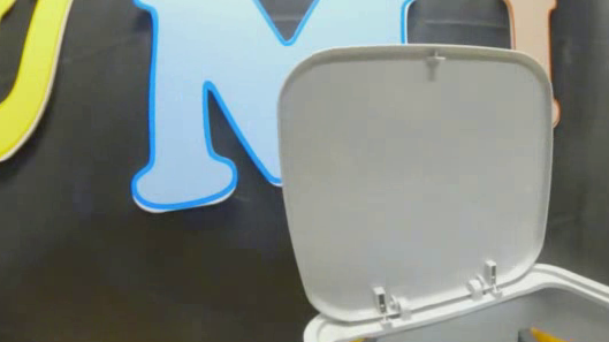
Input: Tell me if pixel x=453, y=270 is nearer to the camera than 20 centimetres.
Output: nope
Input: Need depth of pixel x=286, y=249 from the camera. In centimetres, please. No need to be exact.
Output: about 47 centimetres
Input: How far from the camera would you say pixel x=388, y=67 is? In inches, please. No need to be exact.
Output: about 9 inches
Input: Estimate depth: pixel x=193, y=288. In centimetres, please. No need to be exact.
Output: about 45 centimetres
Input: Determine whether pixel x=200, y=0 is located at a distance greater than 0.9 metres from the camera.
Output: nope
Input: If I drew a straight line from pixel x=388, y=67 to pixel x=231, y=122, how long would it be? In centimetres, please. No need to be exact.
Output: about 27 centimetres
